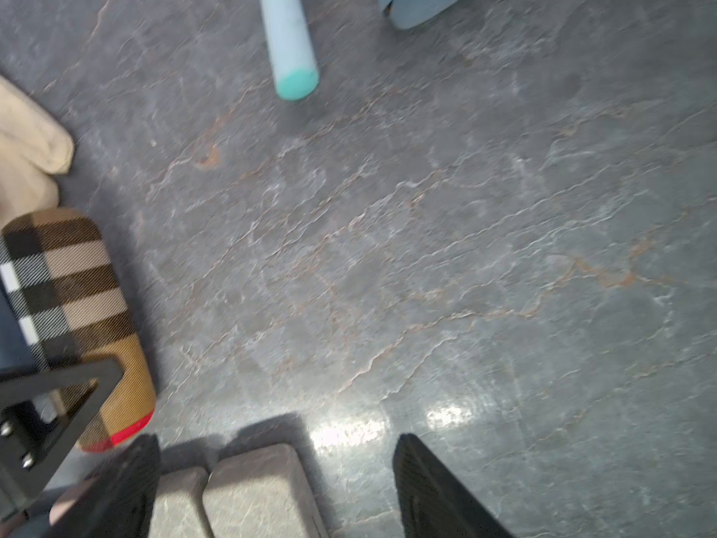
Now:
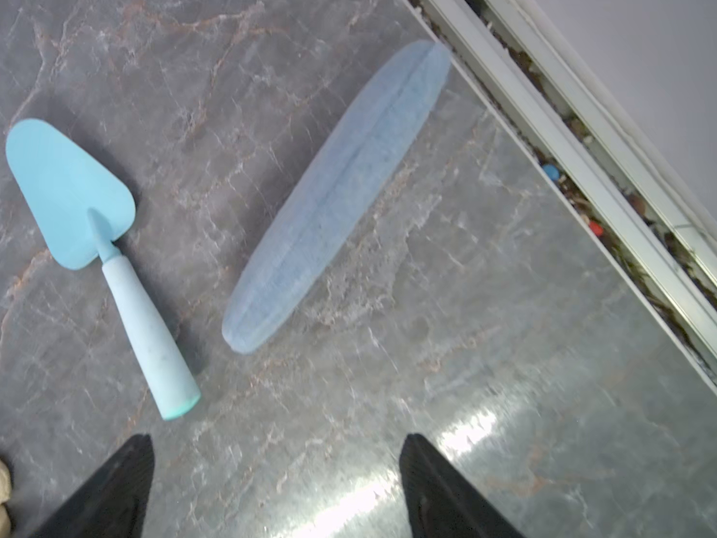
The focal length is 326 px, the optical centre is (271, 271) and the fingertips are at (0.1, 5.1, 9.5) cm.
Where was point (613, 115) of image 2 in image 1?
out of view
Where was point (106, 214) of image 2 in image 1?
out of view
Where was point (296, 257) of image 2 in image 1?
out of view
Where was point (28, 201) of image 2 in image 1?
out of view
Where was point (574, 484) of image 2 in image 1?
[668, 287]
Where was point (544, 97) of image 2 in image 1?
out of view
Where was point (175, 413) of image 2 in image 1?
[292, 86]
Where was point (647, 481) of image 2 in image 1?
out of view
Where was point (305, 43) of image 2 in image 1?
out of view
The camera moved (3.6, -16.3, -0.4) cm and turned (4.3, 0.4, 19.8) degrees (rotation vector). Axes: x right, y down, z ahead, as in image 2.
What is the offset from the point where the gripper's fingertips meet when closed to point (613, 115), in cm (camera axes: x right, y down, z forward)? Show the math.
Match in image 1: out of view, so can't triangulate
Estimated depth ≈ 16.2 cm
Right of the camera ≈ 17.1 cm
Down from the camera ≈ -7.2 cm
Offset = (right, down, depth) − fingertips = (17.1, -7.2, 16.2) − (0.1, 5.1, 9.5) = (17.0, -12.3, 6.7) cm
Between the fingers? no
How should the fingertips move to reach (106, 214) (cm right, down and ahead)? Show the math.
Match in image 1: out of view, so can't triangulate
Estimated depth ≈ 21.6 cm
Right of the camera ≈ -11.0 cm
Down from the camera ≈ -3.5 cm
Offset = (right, down, depth) − fingertips = (-11.0, -3.5, 21.6) − (0.1, 5.1, 9.5) = (-11.1, -8.6, 12.1) cm
Between the fingers? no
